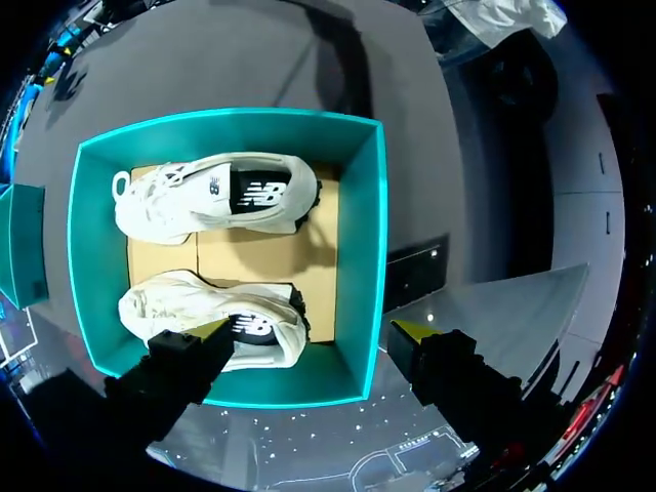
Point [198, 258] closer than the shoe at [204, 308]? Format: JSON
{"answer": false}

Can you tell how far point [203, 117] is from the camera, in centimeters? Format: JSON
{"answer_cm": 15.2}

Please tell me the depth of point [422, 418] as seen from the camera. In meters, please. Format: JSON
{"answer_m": 0.409}

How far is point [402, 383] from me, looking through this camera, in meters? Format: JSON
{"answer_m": 0.374}

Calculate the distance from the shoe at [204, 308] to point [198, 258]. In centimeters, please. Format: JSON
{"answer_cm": 10.7}

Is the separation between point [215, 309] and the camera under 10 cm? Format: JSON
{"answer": false}

